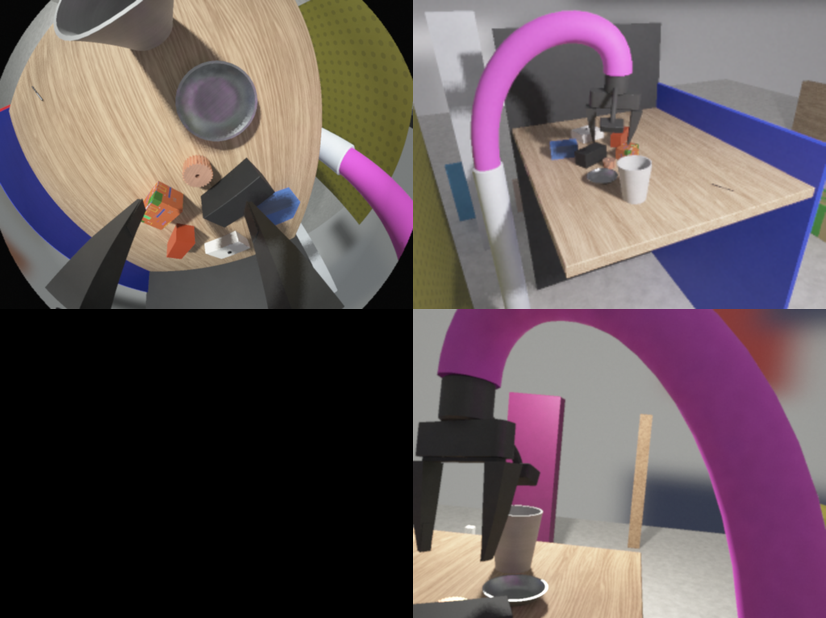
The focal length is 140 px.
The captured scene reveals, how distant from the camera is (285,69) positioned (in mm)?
138

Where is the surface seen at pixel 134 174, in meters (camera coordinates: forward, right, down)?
(0.189, -0.110, 0.031)

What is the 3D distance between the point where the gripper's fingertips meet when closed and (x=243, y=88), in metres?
0.14

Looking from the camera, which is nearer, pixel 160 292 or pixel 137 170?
pixel 137 170

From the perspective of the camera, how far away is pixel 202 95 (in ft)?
0.47

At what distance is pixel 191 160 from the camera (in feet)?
0.58

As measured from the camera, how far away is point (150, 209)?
173 millimetres

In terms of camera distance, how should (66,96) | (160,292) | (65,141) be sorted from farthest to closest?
(160,292), (65,141), (66,96)

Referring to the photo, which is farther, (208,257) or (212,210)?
(208,257)

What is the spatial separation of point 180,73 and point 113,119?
10.4cm

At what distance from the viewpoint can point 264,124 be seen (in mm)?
174

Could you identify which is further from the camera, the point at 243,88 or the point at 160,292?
the point at 160,292

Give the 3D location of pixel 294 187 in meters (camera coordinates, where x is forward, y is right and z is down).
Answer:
(0.246, 0.190, 0.070)

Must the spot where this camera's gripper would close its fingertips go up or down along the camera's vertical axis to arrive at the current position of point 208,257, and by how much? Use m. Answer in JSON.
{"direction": "down", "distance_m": 0.299}

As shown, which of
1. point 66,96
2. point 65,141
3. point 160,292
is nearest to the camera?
point 66,96

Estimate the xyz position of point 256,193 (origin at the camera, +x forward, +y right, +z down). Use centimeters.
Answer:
(16.7, 6.6, 5.2)

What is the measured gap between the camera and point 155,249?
31.7 cm

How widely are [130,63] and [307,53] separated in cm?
24.5

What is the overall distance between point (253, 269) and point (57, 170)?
680 mm

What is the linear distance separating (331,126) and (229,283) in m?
0.77

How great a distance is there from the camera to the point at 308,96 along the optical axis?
157 millimetres

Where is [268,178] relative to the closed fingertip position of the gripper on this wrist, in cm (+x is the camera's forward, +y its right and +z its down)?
(10.2, 12.1, -0.7)

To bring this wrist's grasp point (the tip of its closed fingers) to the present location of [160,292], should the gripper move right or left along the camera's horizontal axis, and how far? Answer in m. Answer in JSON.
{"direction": "left", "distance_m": 0.191}

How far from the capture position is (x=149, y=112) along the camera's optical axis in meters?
0.15

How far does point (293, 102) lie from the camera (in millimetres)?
161

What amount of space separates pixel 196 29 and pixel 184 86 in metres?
0.08

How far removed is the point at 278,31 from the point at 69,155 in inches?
15.05
